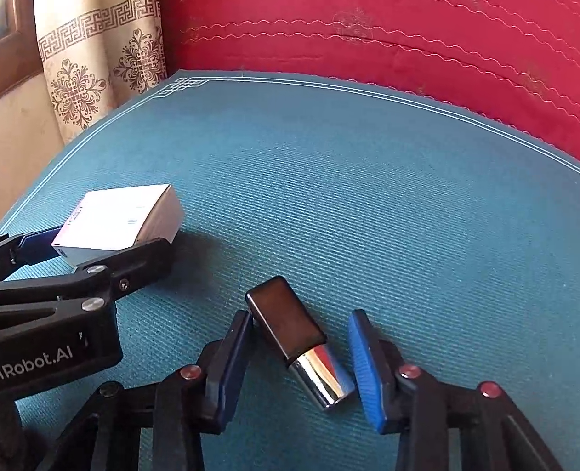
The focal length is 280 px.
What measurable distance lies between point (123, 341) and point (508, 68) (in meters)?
0.561

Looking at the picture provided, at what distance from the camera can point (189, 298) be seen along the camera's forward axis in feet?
0.430

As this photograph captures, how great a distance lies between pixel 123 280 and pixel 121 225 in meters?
0.043

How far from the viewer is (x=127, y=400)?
6.2 centimetres

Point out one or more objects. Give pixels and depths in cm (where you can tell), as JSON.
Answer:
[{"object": "dark lipstick tube", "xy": [300, 341], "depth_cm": 9.6}, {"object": "patterned curtain", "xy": [93, 47]}, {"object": "teal mat", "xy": [419, 217], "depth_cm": 16.6}, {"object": "red cushion", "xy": [419, 15]}]

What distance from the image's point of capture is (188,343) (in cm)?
11.5

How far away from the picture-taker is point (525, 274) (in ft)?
0.435

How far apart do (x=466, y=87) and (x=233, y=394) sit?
19.34 inches

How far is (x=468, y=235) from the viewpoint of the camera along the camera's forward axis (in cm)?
15.6

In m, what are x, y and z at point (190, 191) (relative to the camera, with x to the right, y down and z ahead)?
(-0.069, -0.031, 0.186)

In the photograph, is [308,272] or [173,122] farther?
[173,122]

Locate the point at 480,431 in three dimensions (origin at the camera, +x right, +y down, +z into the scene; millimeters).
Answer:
(49, 50, 47)

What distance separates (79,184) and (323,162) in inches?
8.66

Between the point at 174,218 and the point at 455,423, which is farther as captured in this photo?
the point at 174,218

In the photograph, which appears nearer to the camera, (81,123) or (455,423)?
(455,423)

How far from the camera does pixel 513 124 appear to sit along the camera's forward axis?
33.8cm

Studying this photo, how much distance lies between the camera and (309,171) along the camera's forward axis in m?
0.198

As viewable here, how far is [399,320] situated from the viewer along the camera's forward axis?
12.1 centimetres
